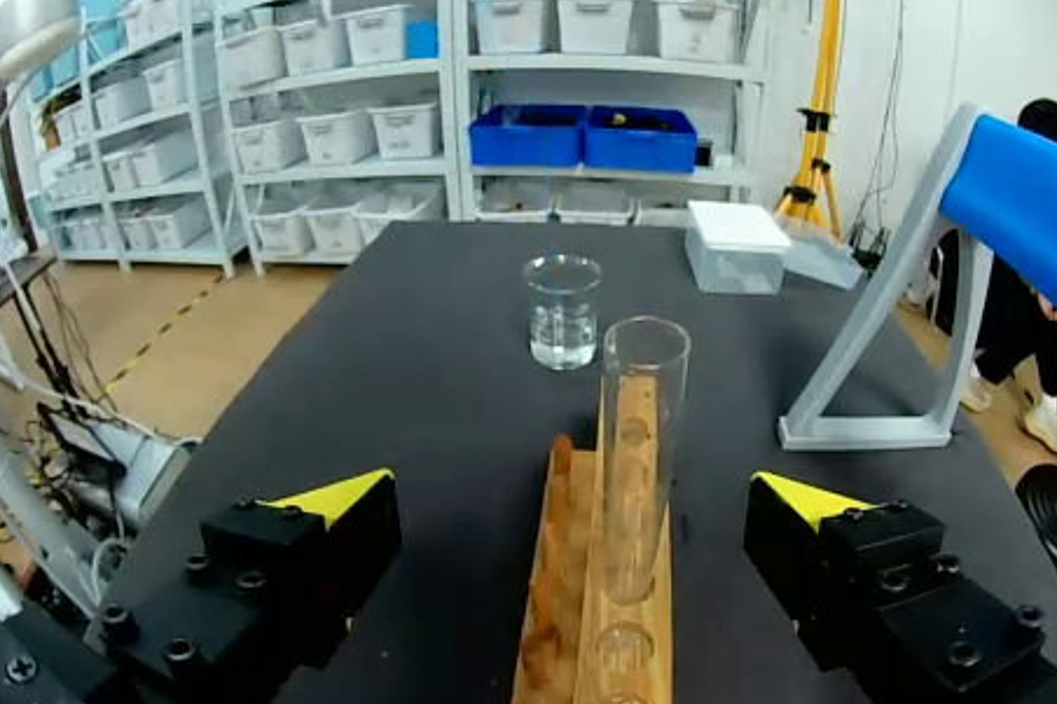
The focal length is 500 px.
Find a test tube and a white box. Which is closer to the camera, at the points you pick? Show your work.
Test tube: at (630, 424), depth ≈ 12.2 cm
White box: at (595, 17), depth ≈ 153.7 cm
Comparison: 12.2 < 153.7
Closer: test tube
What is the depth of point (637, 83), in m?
2.152
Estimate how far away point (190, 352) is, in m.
1.613
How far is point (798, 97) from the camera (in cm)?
205.0
